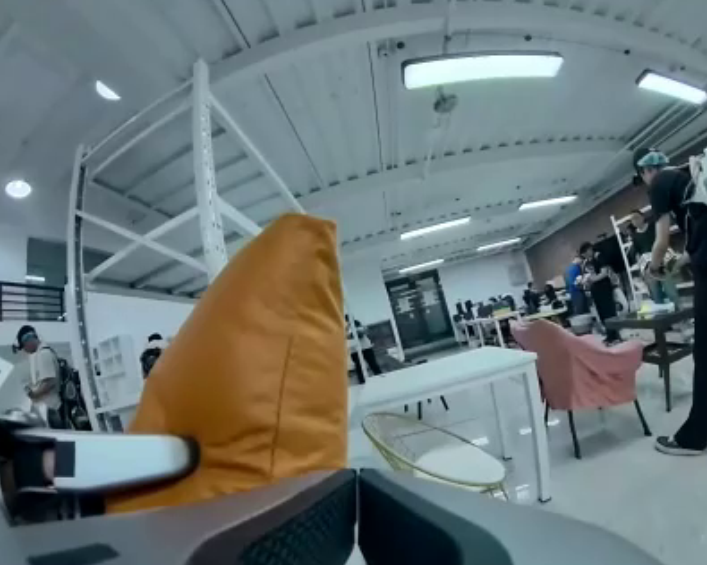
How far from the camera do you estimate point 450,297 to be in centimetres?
510.3

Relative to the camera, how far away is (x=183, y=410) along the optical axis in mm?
138

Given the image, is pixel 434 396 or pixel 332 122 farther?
pixel 332 122

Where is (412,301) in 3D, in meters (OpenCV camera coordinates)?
(1.128, 0.340, 5.135)

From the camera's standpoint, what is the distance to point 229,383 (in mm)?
145

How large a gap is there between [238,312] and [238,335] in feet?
0.054

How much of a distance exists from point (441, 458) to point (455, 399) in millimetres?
2271

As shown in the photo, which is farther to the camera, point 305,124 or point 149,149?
point 305,124

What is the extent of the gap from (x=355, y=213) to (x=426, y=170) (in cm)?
141.4

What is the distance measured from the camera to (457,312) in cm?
500.5

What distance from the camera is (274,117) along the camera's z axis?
7.076ft

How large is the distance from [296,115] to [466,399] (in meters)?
3.324

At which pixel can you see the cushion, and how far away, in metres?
[249,365], 0.153 metres

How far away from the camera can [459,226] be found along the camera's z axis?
4.974 m

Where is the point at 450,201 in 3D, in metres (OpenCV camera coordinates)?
(1.591, -1.404, 4.466)

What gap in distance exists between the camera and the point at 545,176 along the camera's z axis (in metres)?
3.969

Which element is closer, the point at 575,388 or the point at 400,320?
the point at 575,388

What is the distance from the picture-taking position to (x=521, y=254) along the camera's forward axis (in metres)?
5.104
